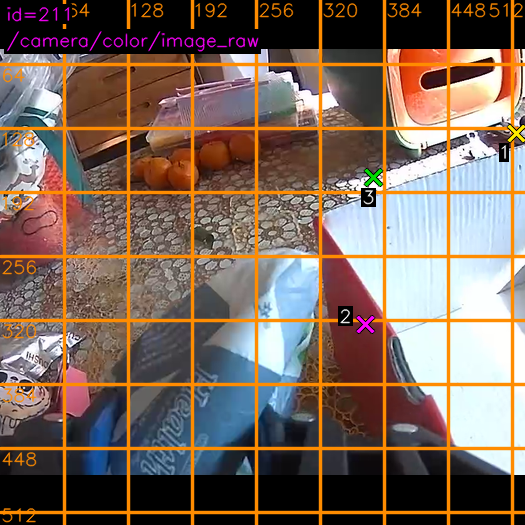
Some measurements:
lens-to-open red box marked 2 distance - 18 cm
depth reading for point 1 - 42 cm
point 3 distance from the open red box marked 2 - 28 cm
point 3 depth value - 44 cm
